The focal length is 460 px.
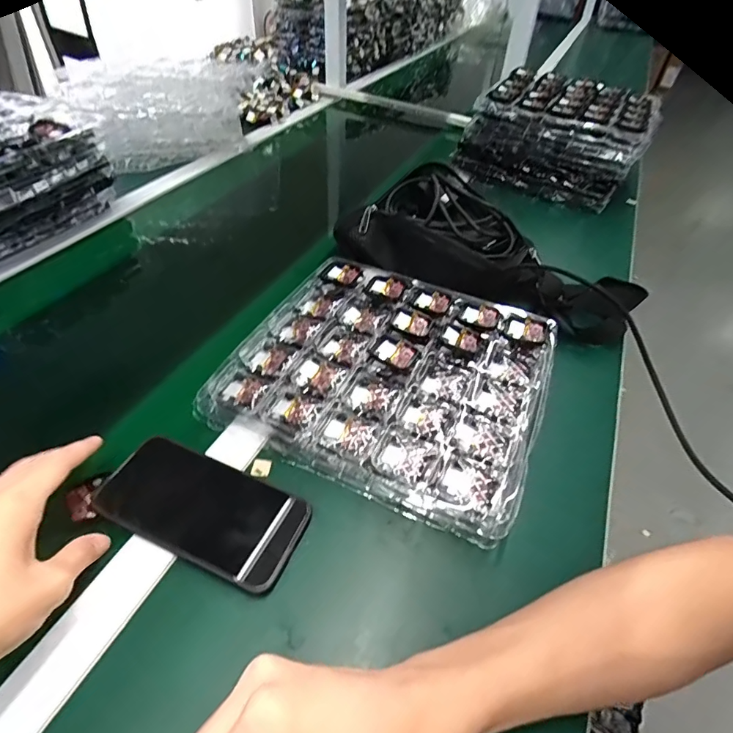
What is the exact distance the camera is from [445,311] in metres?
0.503

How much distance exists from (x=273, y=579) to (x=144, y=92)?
859 millimetres

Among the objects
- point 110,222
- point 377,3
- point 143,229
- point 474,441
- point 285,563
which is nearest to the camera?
point 285,563

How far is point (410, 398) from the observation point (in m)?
0.434

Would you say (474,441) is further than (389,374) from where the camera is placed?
No

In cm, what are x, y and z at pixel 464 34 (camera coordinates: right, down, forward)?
(45.9, -155.7, 214.0)

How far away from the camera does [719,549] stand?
0.319 m

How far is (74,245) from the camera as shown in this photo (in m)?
0.709

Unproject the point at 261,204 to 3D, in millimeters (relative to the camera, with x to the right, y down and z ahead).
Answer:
(-252, -389, 1093)

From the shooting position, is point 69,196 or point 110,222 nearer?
point 69,196

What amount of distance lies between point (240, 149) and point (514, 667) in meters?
0.906

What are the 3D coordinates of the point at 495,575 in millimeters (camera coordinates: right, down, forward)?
(100, 163, 355)

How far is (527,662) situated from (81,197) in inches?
31.09

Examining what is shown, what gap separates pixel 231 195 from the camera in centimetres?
102.4

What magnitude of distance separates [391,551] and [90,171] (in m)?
0.693

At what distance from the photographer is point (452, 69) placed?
2.161 metres

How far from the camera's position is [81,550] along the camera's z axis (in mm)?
316

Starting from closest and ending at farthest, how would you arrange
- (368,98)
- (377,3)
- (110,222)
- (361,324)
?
(361,324)
(110,222)
(368,98)
(377,3)

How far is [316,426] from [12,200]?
52.9 cm

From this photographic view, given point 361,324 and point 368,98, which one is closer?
point 361,324

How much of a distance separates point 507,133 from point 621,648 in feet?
2.660

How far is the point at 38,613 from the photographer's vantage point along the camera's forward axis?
0.859ft

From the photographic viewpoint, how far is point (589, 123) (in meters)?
0.739
